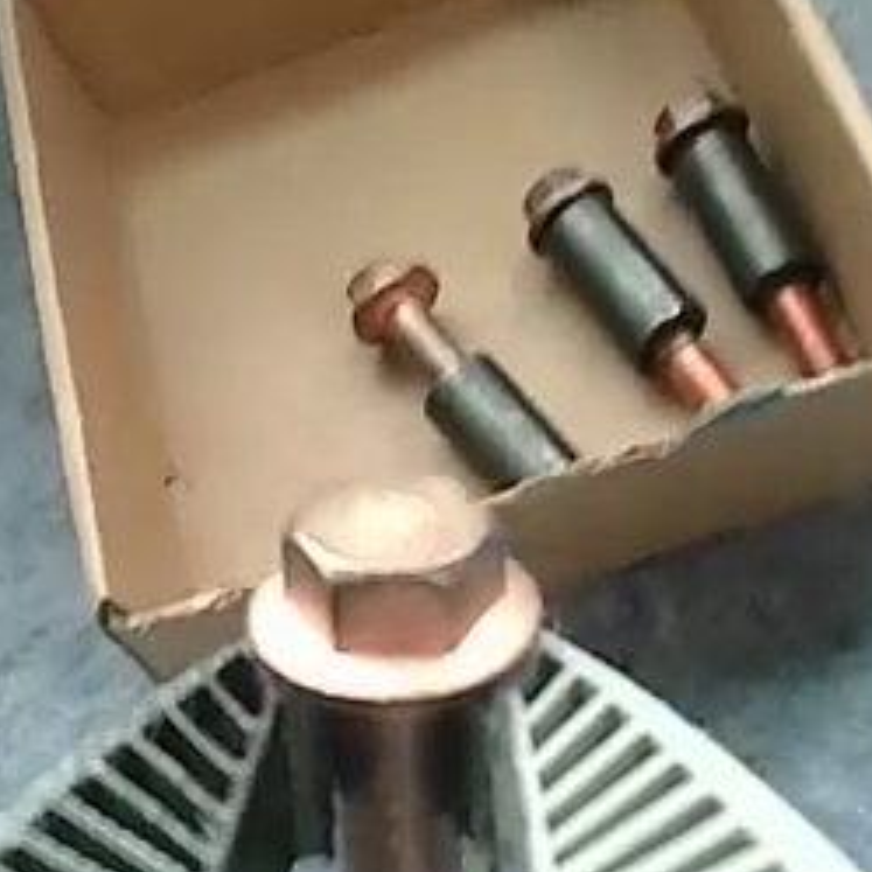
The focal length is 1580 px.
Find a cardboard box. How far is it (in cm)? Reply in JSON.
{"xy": [313, 78], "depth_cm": 37.1}
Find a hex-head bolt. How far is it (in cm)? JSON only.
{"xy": [733, 190], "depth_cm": 31.4}
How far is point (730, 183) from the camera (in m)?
0.315
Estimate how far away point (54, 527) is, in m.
0.332
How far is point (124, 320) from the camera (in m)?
0.337
